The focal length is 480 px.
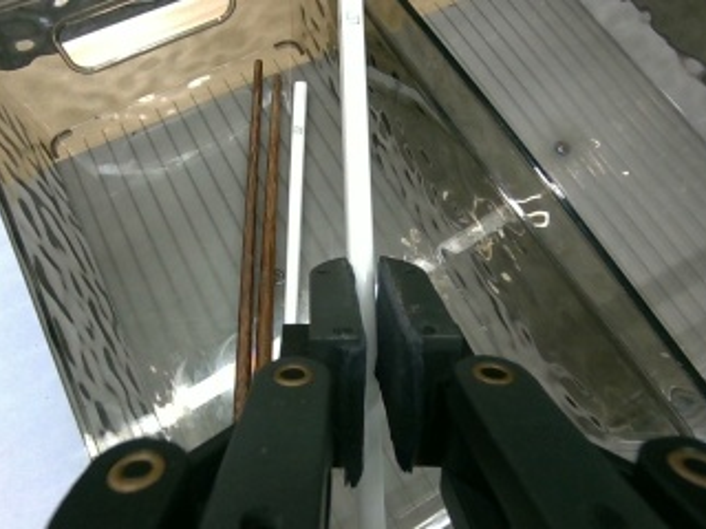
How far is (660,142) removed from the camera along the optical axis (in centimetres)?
26.9

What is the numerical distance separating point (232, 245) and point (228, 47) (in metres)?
0.112

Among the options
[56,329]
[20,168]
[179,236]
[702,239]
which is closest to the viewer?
[56,329]

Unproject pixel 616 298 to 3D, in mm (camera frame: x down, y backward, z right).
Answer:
(11, -161, 86)

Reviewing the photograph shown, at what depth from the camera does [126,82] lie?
0.795 feet

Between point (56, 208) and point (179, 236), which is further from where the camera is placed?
point (179, 236)

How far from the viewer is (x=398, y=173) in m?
0.237

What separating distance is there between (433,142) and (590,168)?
10.6cm

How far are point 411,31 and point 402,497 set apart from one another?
19.0 cm

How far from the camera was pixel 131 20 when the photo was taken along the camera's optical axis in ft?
0.721

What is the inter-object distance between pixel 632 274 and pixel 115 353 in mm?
241

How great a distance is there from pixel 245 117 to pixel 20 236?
0.135m

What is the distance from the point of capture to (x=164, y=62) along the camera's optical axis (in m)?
0.244

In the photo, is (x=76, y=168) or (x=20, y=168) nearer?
(x=20, y=168)

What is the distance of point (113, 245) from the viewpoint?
22.5 centimetres

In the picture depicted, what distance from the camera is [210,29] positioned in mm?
243

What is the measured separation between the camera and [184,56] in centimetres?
24.7

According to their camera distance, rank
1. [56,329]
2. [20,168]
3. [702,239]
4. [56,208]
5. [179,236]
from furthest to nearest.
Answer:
[702,239], [179,236], [56,208], [20,168], [56,329]

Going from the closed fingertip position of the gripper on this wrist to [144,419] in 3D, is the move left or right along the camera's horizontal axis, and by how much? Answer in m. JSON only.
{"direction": "left", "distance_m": 0.086}

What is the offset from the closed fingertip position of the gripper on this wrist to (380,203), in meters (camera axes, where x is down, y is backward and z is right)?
(-0.038, -0.130, 0.011)

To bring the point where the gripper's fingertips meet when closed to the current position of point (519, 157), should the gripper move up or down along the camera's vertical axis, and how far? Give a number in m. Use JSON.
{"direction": "up", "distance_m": 0.045}

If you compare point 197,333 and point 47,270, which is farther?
point 197,333

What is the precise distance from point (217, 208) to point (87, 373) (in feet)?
0.355

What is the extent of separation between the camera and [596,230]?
248mm

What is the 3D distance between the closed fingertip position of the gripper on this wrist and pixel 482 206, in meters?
0.099

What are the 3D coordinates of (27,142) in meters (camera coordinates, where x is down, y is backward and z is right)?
(-0.056, -0.209, -0.149)

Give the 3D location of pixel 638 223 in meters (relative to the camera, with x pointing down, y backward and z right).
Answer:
(-0.021, -0.251, 0.145)
